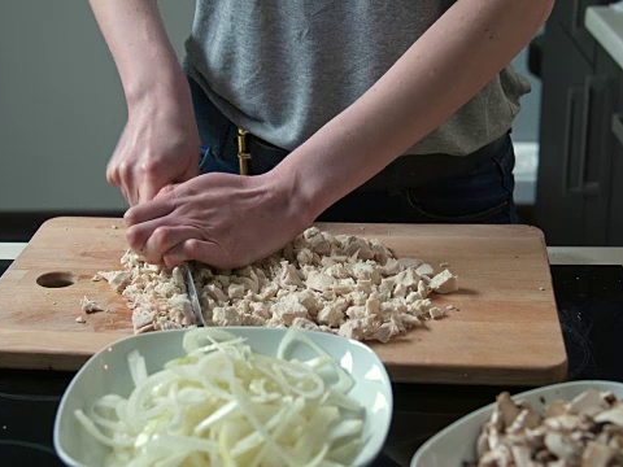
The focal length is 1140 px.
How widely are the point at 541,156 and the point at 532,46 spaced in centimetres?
31

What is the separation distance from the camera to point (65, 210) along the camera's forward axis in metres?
3.45

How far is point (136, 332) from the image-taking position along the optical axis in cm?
111

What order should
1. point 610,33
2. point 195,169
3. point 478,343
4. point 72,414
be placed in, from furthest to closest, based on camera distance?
point 610,33
point 195,169
point 478,343
point 72,414

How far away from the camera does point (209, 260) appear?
1.21 metres

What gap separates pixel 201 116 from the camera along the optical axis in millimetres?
1548

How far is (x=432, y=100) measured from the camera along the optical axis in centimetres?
127

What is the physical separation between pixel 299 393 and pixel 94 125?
259 cm

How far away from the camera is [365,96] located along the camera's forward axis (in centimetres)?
129

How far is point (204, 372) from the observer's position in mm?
879

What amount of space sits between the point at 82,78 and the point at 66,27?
15 cm

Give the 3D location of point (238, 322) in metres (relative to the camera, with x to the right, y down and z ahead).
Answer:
(-0.07, 0.09, 1.11)

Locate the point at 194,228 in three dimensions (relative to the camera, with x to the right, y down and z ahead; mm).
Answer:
(-126, -5, 1219)

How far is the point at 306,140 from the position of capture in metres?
1.38

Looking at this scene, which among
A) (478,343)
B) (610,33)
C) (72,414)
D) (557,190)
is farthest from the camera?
(557,190)

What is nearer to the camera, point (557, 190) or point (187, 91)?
point (187, 91)

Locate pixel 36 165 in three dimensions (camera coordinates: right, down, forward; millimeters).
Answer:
(-819, -203, 3398)

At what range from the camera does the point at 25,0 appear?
3.20 metres

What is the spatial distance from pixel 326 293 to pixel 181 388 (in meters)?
0.31

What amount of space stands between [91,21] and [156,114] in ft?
6.39

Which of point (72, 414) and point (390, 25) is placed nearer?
point (72, 414)

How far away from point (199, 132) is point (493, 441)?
2.70 feet
